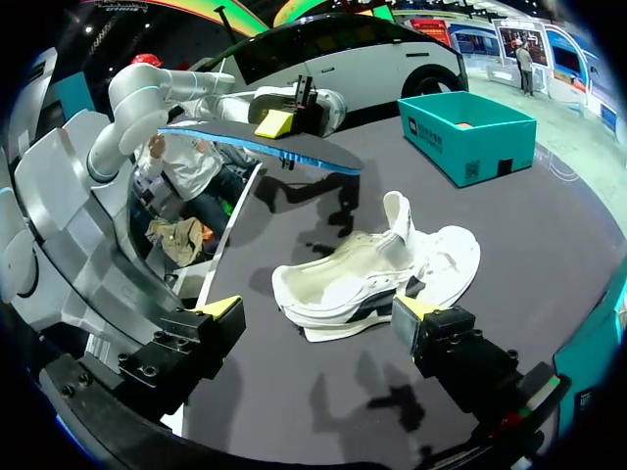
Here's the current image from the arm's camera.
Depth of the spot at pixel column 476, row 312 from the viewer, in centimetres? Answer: approx. 20.6 cm
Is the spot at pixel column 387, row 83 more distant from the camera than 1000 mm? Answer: yes
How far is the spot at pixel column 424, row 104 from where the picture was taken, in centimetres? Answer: approx. 56.6 cm
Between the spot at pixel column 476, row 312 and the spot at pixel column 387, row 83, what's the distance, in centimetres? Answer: approx. 268.0 cm
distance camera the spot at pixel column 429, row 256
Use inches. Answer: approx. 8.6 in
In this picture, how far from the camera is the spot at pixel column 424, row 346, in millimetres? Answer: approx. 69 mm
